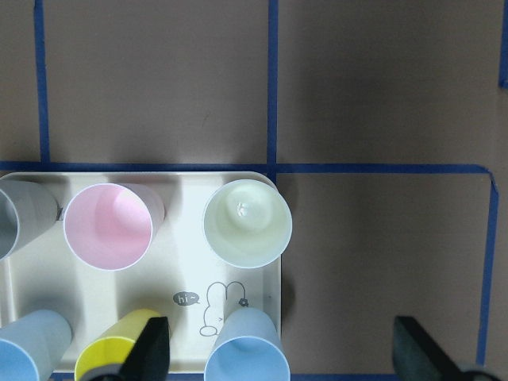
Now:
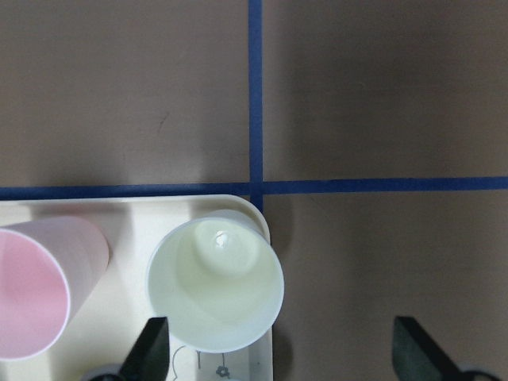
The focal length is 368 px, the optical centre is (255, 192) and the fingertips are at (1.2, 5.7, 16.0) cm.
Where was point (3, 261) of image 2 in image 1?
[95, 210]
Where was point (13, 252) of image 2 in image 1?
[102, 204]
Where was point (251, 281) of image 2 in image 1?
[266, 234]
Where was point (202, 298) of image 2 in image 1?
[233, 240]
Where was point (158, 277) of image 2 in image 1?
[208, 222]
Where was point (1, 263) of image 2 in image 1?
[94, 211]
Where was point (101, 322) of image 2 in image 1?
[156, 263]
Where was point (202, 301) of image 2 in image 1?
[233, 242]
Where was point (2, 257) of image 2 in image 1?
[95, 207]
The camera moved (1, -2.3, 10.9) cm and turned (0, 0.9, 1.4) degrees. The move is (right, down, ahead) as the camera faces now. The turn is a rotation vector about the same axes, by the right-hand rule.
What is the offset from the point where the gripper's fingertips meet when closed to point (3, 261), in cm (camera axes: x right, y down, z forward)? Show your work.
Match in image 1: (95, 210)
Lens distortion: small
With the camera's turn undone = (95, 210) rotated by (0, -0.9, -1.4) degrees = (89, 214)
Disparity in x = 89 - 3 = 86 px
Pixels from centre = 89 - 255 = -166 px
Depth = (focal length · move right - pixels from centre · move ahead) / disparity = (368 · 1 - (-166) · 10.9) / 86 = (368 - (-1809.4)) / 86 = 2177.4 / 86 = 25.3 cm
Right of the camera = (x - centre x) · depth / focal length = (3 - 255) · 25.3 / 368 = -17.3 cm
Down from the camera = (y - centre y) · depth / focal length = (261 - 192) · 25.3 / 368 = 4.7 cm
Offset = (right, down, depth) - fingertips = (-17.3, 4.7, 25.3) - (1.2, 5.7, 16.0) = (-18.5, -1.0, 9.3) cm
Between the fingers? no
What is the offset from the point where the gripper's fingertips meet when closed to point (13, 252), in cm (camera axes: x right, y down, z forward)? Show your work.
Match in image 1: (102, 204)
Lens distortion: small
With the camera's turn undone = (102, 204) rotated by (0, -0.9, -1.4) degrees = (96, 208)
Disparity in x = 96 - 13 = 83 px
Pixels from centre = 96 - 255 = -159 px
Depth = (focal length · move right - pixels from centre · move ahead) / disparity = (368 · 1 - (-159) · 10.9) / 83 = (368 - (-1733.1)) / 83 = 2101.1 / 83 = 25.3 cm
Right of the camera = (x - centre x) · depth / focal length = (13 - 255) · 25.3 / 368 = -16.6 cm
Down from the camera = (y - centre y) · depth / focal length = (252 - 192) · 25.3 / 368 = 4.1 cm
Offset = (right, down, depth) - fingertips = (-16.6, 4.1, 25.3) - (1.2, 5.7, 16.0) = (-17.8, -1.6, 9.3) cm
Between the fingers? no
